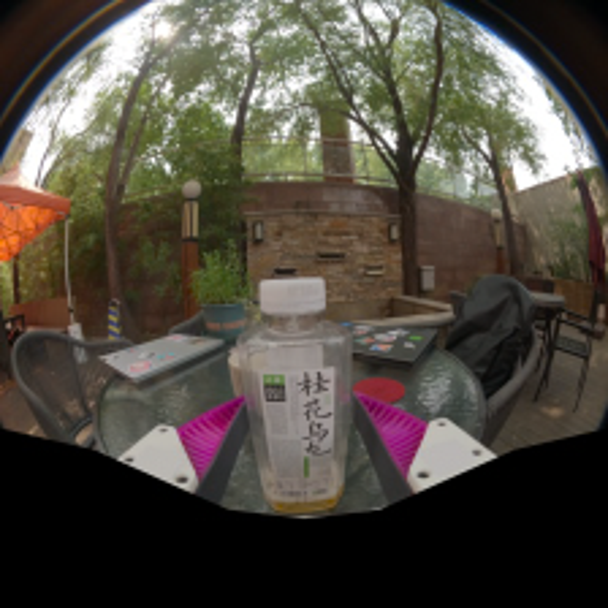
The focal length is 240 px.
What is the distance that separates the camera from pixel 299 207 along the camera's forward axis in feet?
11.083

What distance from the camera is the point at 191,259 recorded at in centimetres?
255.7

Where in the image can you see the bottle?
[291,389]

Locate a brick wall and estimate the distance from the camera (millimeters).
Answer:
(327,245), 3462 millimeters

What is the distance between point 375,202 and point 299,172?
51.89 inches

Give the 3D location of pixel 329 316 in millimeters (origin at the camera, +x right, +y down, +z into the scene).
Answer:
(367, 207, 3591)

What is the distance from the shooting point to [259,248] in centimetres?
333.8

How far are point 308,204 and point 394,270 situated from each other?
1729 millimetres

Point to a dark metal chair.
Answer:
(50, 375)

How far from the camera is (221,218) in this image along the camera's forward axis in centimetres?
275.8

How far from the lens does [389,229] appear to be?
356.3cm

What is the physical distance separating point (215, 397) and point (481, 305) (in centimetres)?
72.6

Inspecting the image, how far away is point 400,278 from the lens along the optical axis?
3.695 m

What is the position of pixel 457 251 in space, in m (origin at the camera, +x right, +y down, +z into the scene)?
(2.960, -1.005, 3.858)

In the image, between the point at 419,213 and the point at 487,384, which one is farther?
the point at 419,213

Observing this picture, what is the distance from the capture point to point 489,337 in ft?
1.615

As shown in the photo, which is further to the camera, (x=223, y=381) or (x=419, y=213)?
(x=419, y=213)

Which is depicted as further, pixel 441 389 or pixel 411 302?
pixel 411 302

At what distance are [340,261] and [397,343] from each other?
3.083m

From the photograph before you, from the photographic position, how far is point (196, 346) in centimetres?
57.8
